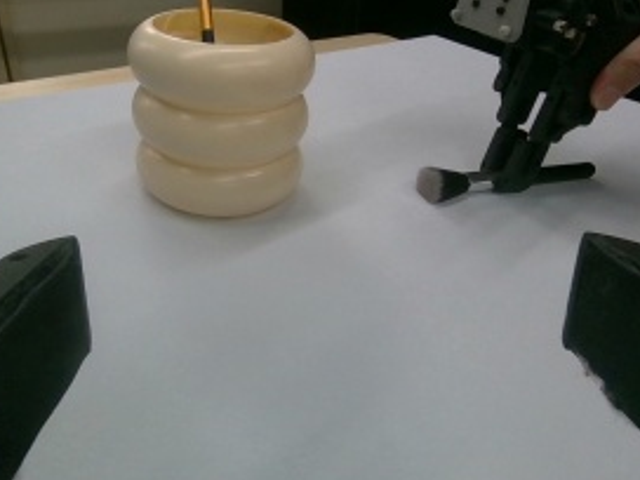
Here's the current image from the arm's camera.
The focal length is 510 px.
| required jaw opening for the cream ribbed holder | 9.7 cm |
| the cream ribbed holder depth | 25.3 cm |
